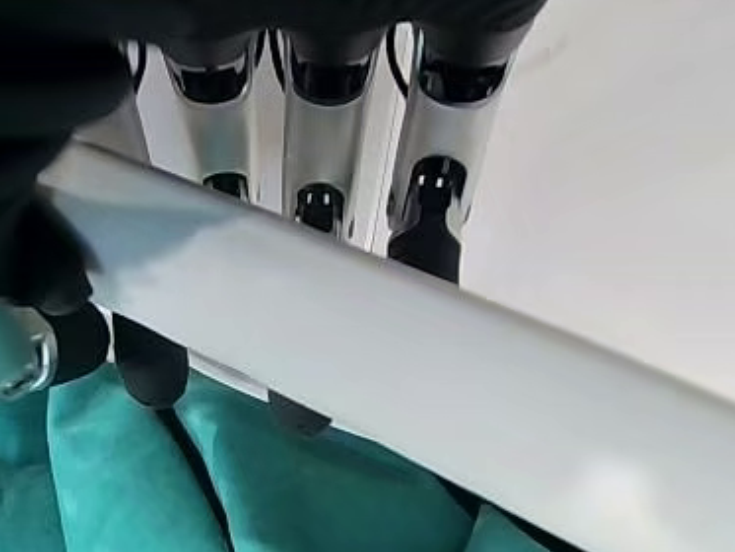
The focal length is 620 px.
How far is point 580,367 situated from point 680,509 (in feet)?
0.058

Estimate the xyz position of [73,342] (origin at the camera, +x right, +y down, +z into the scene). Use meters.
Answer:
(-0.047, 0.010, 0.093)

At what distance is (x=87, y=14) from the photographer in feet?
0.163

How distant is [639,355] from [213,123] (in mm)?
204

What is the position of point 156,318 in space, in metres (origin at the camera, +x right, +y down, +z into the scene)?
(-0.030, 0.006, 0.085)

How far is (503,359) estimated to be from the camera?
2.90 inches

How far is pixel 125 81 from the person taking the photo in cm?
6.3

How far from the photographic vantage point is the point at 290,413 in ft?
0.301

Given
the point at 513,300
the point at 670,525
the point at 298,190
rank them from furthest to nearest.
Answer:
1. the point at 513,300
2. the point at 298,190
3. the point at 670,525

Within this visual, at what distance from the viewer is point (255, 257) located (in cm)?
8.2

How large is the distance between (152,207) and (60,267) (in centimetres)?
1.4

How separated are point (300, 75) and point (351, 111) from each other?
17 millimetres

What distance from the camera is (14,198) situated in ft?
0.194

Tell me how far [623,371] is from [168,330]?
5.8 cm

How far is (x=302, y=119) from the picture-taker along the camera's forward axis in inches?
6.07

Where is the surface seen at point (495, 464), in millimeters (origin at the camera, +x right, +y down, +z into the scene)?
(14, 21, 71)

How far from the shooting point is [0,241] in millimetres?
63

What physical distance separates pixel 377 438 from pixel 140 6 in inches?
2.08

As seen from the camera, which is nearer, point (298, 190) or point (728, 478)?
point (728, 478)

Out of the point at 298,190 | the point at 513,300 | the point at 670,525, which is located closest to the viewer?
the point at 670,525

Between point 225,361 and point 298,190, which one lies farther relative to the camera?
point 298,190

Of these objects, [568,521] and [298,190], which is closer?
[568,521]

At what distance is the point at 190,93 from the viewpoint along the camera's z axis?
5.26 inches
